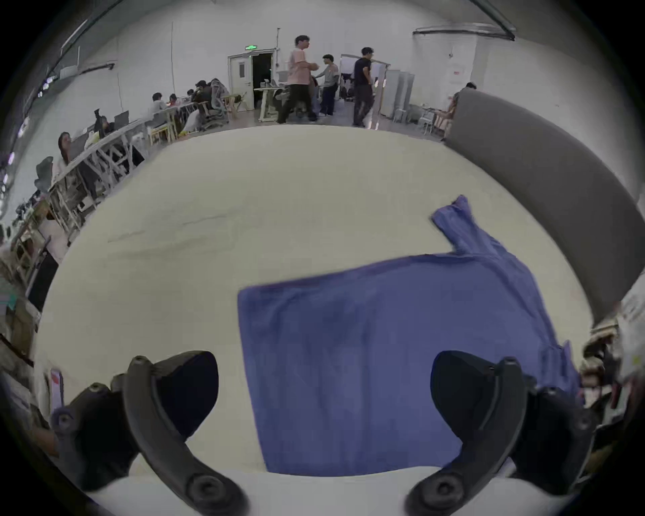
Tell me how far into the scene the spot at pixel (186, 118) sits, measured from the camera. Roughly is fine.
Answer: It's roughly 111 inches from the lens.
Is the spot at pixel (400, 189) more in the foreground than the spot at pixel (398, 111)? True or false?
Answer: True.
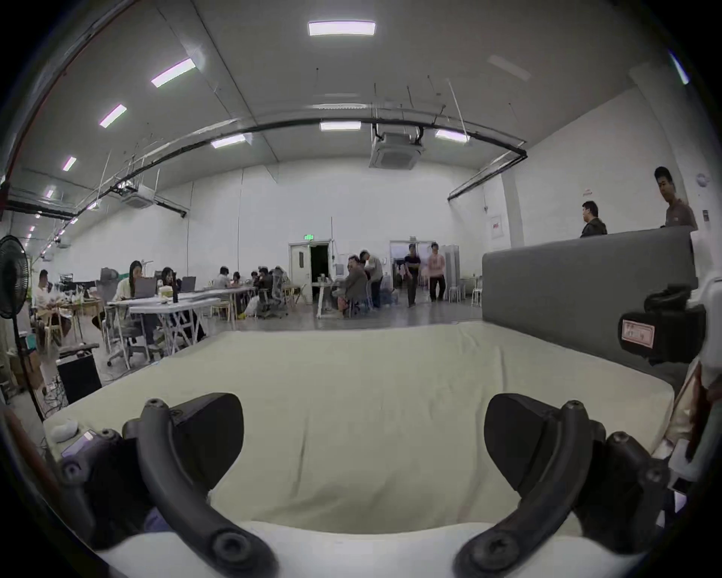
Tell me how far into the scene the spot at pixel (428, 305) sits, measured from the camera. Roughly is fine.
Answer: It's roughly 237 inches from the lens.
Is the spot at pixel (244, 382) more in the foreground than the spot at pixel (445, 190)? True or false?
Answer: True.
